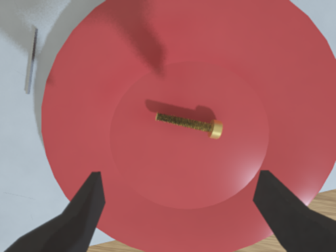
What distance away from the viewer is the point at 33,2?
0.419 ft

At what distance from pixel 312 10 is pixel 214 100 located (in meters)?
0.093

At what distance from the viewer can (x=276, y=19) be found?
0.116 metres

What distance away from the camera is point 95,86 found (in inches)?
5.30

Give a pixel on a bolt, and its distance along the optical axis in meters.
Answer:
(211, 128), 0.138 meters

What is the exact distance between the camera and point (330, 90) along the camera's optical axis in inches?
5.04

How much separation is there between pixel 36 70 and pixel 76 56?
4.6 centimetres

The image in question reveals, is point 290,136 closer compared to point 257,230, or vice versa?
point 290,136

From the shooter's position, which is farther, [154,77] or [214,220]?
[214,220]

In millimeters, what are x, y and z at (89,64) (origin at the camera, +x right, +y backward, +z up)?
(-58, -128, 46)

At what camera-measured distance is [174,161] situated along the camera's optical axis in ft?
0.524

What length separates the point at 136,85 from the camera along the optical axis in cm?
14.0

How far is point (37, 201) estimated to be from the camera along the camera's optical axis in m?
0.181

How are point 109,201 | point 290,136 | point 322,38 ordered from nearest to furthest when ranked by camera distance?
point 322,38, point 290,136, point 109,201

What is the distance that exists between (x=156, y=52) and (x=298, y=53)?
0.102m

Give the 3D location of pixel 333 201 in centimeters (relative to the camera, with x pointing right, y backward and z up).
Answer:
(16.8, -17.6, -7.7)

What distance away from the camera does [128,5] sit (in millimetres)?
115

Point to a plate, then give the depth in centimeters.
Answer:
[199, 78], 13.7 centimeters

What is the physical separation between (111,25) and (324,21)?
6.09 inches
